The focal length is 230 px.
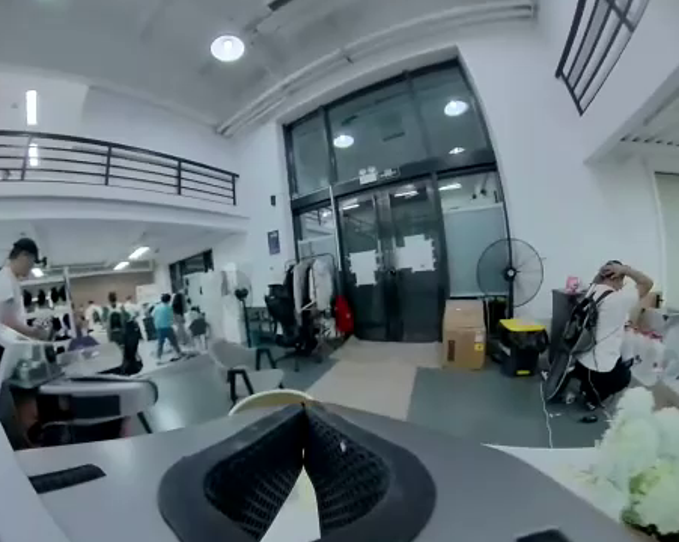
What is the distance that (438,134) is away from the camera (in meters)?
3.201

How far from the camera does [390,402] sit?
6.070ft

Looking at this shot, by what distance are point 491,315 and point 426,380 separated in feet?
4.719

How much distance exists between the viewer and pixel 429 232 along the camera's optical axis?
3.303 meters

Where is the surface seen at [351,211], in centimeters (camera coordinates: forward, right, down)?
(385.8, 21.5, -101.0)

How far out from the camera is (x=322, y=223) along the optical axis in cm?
415.1

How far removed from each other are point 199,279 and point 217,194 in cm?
204.4

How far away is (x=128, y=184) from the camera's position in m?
2.572

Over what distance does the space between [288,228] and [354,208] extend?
1300mm

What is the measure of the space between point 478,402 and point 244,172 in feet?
17.802

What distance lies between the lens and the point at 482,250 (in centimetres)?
299.9

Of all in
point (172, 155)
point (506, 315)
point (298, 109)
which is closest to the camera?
point (506, 315)

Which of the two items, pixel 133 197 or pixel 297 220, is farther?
pixel 297 220

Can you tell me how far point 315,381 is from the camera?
7.759 feet

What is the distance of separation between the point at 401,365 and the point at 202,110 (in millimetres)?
5849

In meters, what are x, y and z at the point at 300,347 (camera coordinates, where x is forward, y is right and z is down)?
(3.269, -0.576, 1.151)

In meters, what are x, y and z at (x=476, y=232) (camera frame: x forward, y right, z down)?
(3.029, 1.928, -0.558)

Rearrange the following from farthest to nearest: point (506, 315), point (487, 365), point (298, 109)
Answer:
point (298, 109) → point (506, 315) → point (487, 365)

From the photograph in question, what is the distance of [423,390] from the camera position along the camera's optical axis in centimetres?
200.9

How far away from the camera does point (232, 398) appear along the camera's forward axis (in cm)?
129.3

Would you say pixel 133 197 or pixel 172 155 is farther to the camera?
pixel 172 155

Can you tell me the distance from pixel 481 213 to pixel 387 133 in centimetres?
194.5

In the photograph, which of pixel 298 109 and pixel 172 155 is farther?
pixel 298 109
